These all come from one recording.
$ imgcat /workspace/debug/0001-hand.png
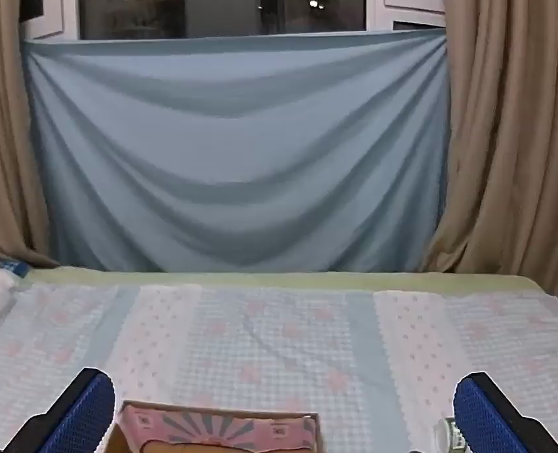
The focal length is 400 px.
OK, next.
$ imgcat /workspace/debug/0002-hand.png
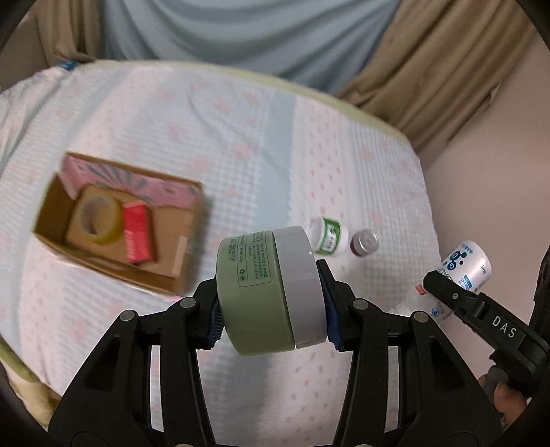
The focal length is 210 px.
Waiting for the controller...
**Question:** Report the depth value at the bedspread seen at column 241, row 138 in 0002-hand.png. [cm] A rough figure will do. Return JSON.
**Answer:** {"value_cm": 45}

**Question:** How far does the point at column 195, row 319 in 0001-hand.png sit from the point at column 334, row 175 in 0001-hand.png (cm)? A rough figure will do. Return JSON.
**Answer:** {"value_cm": 51}

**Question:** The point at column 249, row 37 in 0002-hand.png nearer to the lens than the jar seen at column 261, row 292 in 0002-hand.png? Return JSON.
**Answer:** {"value": false}

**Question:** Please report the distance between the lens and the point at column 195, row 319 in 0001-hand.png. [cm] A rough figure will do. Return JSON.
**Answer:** {"value_cm": 87}

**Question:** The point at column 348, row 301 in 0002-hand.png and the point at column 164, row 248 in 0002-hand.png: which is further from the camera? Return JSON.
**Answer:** {"value": "point at column 164, row 248 in 0002-hand.png"}

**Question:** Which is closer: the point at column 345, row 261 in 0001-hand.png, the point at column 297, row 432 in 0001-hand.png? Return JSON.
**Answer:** {"value": "point at column 297, row 432 in 0001-hand.png"}

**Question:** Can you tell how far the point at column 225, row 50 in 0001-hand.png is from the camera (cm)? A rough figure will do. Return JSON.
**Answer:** {"value_cm": 96}

